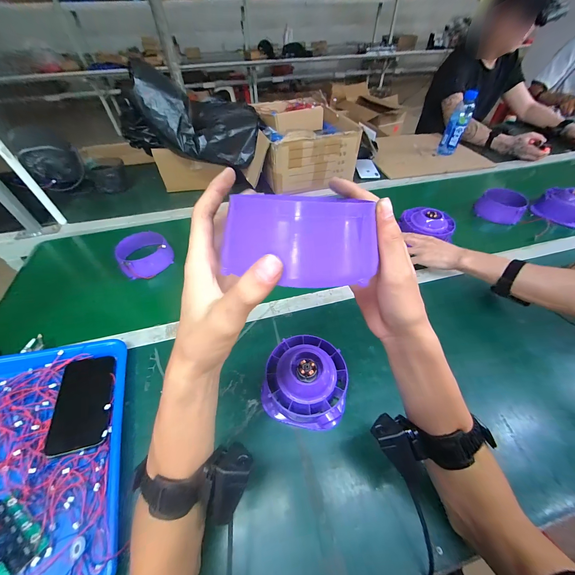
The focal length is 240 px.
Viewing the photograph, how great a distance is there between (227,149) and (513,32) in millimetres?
1345

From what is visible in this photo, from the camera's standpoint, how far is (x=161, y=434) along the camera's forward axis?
20.6cm

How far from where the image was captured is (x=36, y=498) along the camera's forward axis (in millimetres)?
306

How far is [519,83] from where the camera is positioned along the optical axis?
1.222 metres

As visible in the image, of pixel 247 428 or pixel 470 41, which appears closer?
pixel 247 428

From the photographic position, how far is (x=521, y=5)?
958 millimetres

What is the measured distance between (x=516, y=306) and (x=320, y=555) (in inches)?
22.13

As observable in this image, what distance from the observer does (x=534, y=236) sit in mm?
677

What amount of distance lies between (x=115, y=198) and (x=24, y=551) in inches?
35.14

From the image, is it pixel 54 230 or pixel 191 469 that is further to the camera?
pixel 54 230

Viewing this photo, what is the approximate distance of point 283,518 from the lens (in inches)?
12.55

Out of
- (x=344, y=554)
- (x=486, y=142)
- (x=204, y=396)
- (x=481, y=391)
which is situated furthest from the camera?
(x=486, y=142)

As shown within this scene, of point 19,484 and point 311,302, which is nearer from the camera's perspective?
point 19,484

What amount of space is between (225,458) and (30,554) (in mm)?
276

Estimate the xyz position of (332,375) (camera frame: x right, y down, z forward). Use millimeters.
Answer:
(70, 138, 382)

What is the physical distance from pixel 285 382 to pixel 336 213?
11.42 inches

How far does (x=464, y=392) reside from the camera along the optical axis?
1.401 ft

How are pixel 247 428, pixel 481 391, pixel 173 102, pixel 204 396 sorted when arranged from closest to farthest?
pixel 204 396 → pixel 247 428 → pixel 481 391 → pixel 173 102

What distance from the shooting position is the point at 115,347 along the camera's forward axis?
1.437 feet

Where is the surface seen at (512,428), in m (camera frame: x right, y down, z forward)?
(0.346, 0.217, 0.374)

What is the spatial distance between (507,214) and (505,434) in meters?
0.633

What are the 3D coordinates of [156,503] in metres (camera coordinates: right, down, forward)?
(-0.114, 0.187, 0.211)

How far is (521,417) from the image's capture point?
381mm
